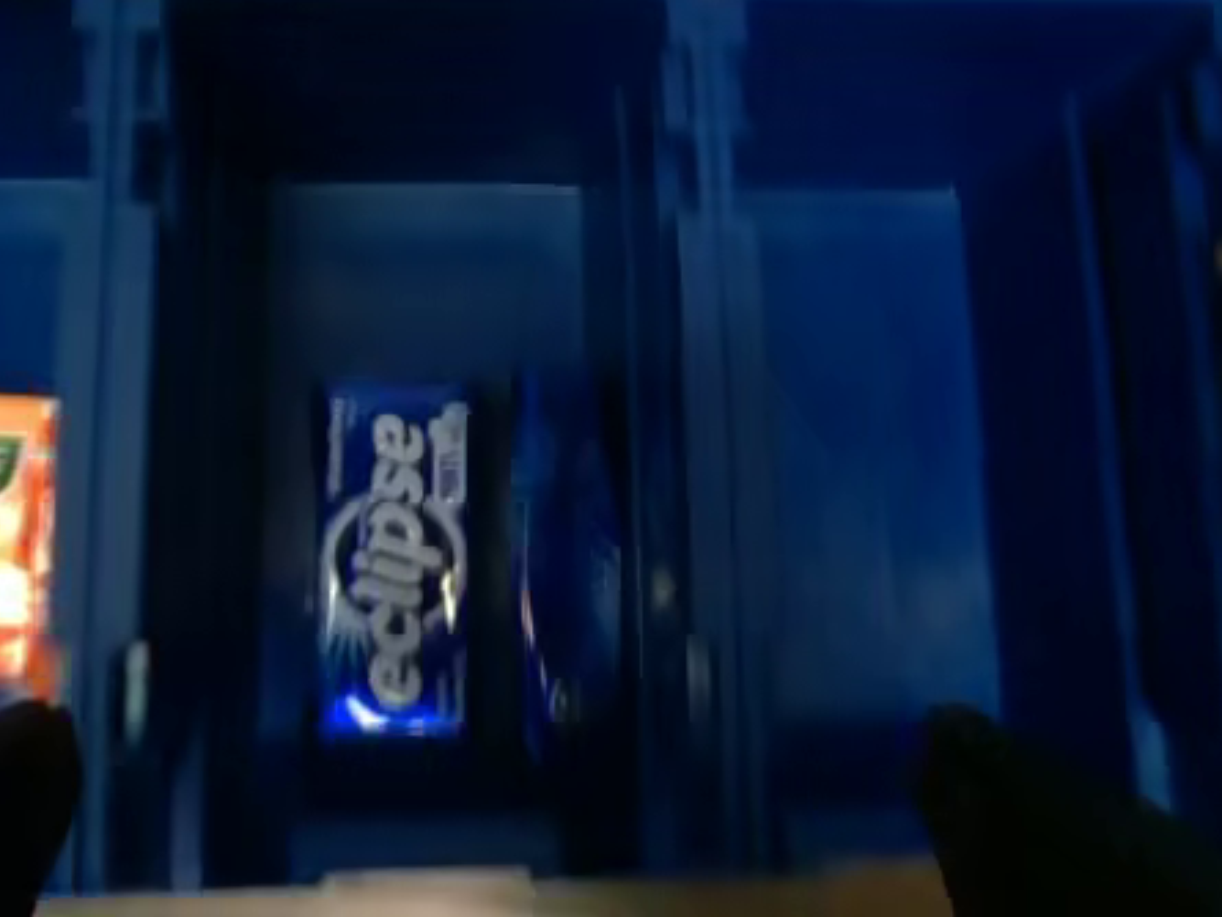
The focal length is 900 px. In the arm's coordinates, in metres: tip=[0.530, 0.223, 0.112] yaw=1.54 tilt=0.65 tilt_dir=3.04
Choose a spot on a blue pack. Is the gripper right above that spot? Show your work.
Blue pack: pixel (394, 564)
Spot straight below the gripper: (486, 644)
Offset right in the picture ≈ -0.021 m
Offset up in the picture ≈ 0.016 m
Picture right, in the arm's axes = (cos(yaw), sin(yaw)) = (cos(1.54), sin(1.54)) = (0.031, 1.000)
Picture up, in the arm's axes = (-sin(yaw), cos(yaw)) = (-1.000, 0.031)
Move = offset right * picture right + offset up * picture up = -0.021 * (0.031, 1.000) + 0.016 * (-1.000, 0.031) = (-0.017, -0.021) m
Target = tip + move = (0.530, 0.223) + (-0.017, -0.021) = (0.513, 0.202) m
Length of the move = sqrt((-0.017)^2 + (-0.021)^2) = 0.027 m
Lined up (within 0.02 m)? 0.027 >= 0.02, so no
